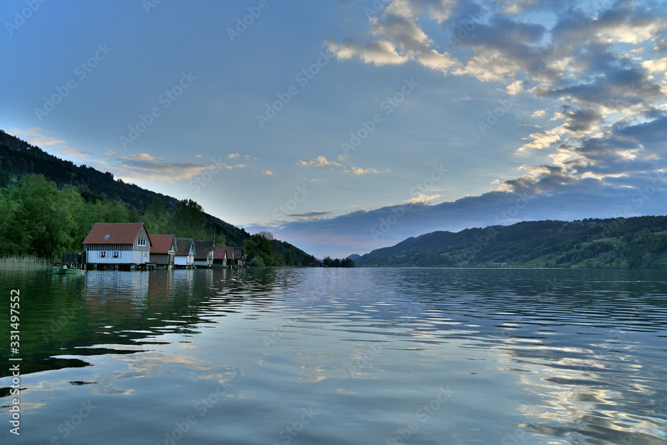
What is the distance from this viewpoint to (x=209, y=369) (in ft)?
33.0

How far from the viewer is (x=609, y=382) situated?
9.59m

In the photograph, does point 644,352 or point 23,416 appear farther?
point 644,352

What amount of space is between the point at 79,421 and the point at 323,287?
41.0 m

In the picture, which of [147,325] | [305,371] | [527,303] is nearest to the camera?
[305,371]

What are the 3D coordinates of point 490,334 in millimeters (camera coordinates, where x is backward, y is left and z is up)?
(-16078, -5837, -4164)

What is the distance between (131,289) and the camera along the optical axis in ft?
115

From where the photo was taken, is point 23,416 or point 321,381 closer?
point 23,416

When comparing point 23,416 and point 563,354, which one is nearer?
point 23,416

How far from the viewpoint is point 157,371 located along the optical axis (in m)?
9.85

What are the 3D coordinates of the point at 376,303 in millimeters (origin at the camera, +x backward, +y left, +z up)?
(-28422, -2826, -5302)

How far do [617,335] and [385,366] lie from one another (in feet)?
36.0

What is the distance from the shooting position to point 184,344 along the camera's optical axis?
1316 centimetres

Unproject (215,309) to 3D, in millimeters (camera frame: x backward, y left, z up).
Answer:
(-22844, 6216, -4614)

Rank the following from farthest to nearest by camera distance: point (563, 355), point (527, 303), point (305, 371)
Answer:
point (527, 303), point (563, 355), point (305, 371)

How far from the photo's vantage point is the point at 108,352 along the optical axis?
1163 centimetres

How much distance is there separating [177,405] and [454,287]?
43.1 meters

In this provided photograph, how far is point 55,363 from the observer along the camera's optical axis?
33.6ft

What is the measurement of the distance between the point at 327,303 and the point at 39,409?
2122 centimetres

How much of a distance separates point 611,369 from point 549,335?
5441 millimetres

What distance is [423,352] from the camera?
1254 centimetres

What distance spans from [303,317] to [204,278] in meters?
44.3

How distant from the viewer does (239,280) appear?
194 feet
